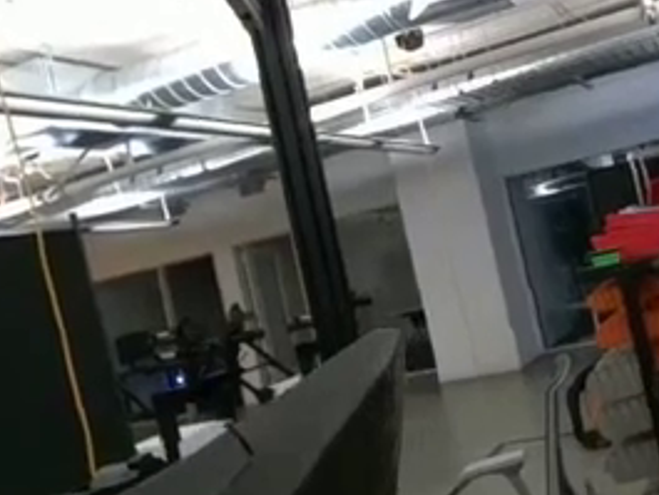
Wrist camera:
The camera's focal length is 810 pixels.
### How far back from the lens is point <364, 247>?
587 cm.

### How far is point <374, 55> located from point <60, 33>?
197 cm.

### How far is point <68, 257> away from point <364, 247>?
328 cm.

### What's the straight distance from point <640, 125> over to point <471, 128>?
118 cm.

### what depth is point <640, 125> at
503 cm.

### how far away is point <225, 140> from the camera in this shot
526 cm.

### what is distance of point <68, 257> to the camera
277 cm.

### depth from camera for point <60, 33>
418 cm.

